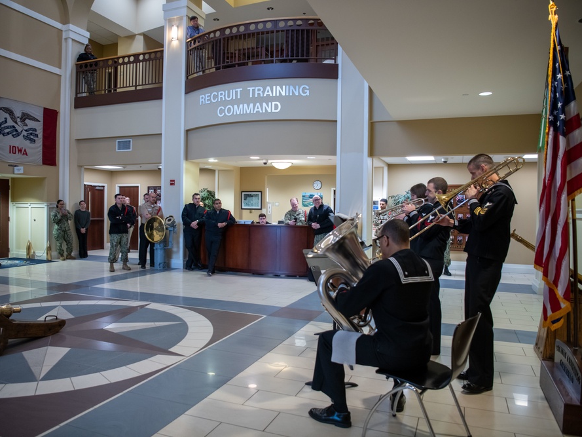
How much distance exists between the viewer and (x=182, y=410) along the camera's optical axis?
10.4 ft

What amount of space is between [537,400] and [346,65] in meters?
7.55

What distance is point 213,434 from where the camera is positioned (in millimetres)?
2844

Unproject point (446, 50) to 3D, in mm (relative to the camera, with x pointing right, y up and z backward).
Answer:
(1797, 1944, -5248)

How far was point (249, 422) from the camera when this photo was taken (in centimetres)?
301

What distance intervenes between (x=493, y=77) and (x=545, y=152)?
10.5ft

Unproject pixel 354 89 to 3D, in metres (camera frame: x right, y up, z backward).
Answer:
(1.33, 2.70, -9.43)

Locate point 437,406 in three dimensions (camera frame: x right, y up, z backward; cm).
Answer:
(109, -140, -337)

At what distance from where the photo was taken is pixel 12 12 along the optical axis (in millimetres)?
11028

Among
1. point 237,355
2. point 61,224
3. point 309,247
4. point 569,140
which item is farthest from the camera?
point 61,224

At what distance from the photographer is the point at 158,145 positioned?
11487 mm

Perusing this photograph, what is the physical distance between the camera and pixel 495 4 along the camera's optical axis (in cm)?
409

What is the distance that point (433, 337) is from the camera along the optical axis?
176 inches

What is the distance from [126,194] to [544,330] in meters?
13.5

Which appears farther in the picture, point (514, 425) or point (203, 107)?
point (203, 107)

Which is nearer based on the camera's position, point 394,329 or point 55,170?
point 394,329

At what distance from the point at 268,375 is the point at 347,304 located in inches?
60.4

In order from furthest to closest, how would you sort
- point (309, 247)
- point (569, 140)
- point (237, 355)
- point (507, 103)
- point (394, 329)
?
point (309, 247), point (507, 103), point (237, 355), point (569, 140), point (394, 329)

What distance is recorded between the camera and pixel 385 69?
19.5 feet

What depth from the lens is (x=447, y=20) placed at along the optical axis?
4443 millimetres

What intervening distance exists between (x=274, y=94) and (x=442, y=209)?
6396 mm

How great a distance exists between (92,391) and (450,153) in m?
7.45
